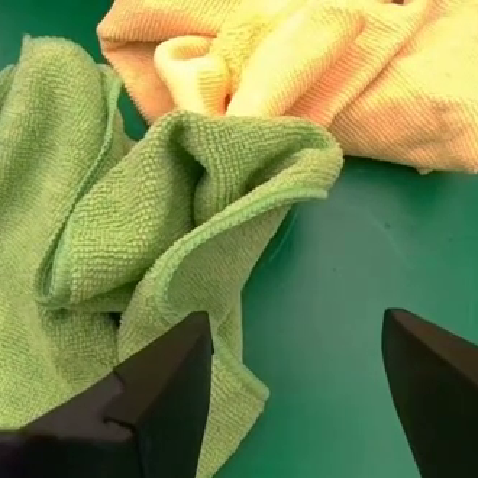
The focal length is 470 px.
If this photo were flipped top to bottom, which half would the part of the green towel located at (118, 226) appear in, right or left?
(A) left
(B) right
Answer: (A)
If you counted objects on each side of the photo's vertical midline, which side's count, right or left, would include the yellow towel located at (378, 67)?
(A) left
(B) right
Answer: (B)
